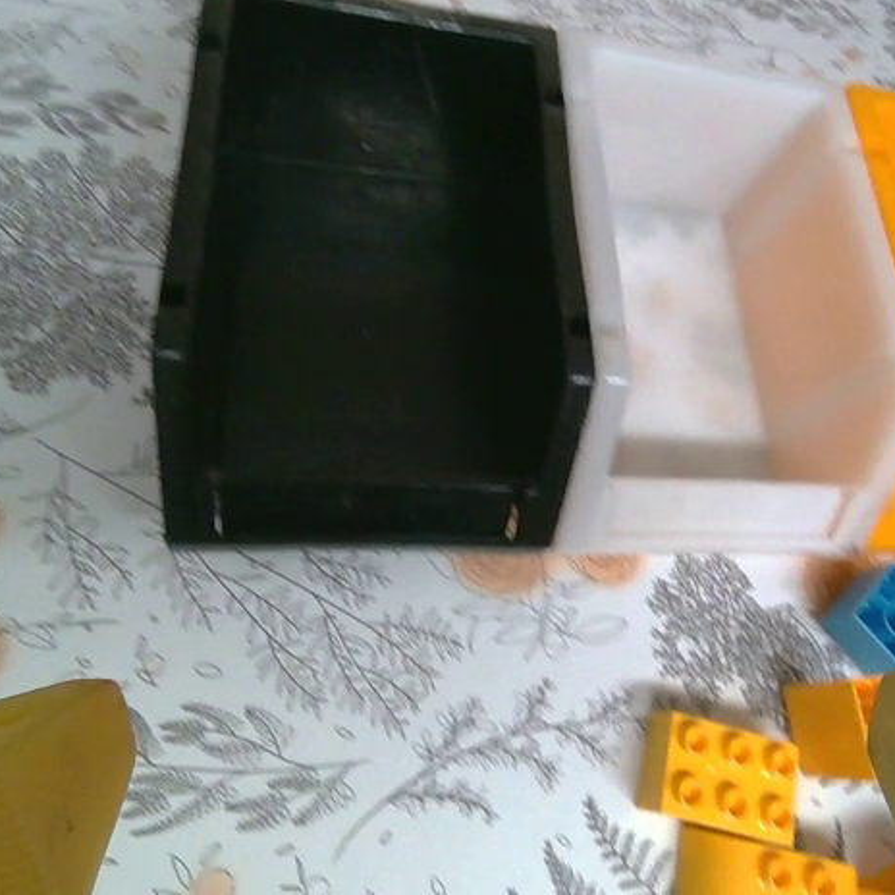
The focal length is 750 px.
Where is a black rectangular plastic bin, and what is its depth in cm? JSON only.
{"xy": [373, 359], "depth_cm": 28.6}
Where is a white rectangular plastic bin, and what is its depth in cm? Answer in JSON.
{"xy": [762, 398], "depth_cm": 32.4}
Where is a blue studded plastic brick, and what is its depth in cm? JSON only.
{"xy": [892, 629], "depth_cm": 27.7}
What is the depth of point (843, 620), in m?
0.281
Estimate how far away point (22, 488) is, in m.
0.242
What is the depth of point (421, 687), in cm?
25.1
